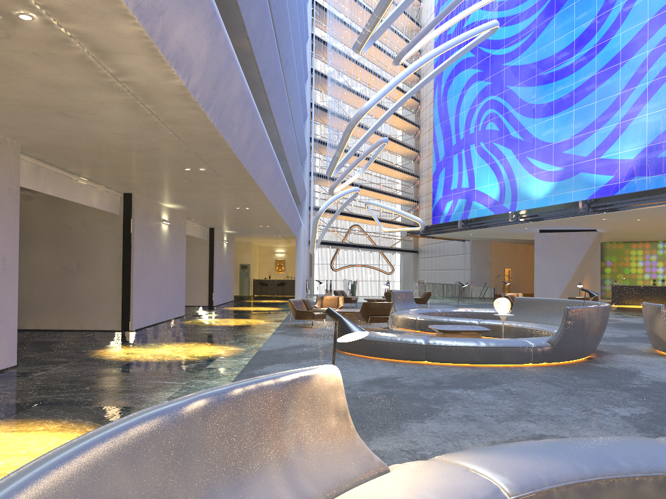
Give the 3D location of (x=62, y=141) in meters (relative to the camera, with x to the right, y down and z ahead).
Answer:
(-4.12, -1.94, 8.79)

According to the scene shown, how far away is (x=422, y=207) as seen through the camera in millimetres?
57919

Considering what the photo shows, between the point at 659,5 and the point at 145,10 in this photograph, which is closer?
the point at 145,10

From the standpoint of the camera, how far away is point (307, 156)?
3831cm

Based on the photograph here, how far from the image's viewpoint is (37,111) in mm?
7118

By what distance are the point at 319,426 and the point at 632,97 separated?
25.6 m

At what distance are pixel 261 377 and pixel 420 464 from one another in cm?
114

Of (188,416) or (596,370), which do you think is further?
(596,370)

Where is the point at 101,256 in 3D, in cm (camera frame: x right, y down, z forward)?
(-575, -30, 1431)

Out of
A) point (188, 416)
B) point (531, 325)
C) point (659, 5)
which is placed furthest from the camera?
point (659, 5)

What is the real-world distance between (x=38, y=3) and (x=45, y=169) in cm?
693

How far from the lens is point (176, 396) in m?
6.93

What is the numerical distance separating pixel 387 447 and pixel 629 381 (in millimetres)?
4995

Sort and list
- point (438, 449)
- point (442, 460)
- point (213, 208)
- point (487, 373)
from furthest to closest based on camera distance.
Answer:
point (213, 208) → point (487, 373) → point (438, 449) → point (442, 460)

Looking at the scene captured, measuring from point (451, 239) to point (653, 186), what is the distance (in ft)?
72.8

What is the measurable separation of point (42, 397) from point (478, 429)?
4962 millimetres

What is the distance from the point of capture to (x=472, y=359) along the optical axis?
9.38 meters

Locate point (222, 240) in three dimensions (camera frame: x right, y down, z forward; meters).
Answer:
(-5.15, -1.33, 26.92)

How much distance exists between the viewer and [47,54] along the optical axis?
17.2 feet

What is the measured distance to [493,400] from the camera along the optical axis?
6.87 m

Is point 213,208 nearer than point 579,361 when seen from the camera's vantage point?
No

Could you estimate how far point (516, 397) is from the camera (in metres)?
7.07

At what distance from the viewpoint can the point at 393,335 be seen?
1008cm
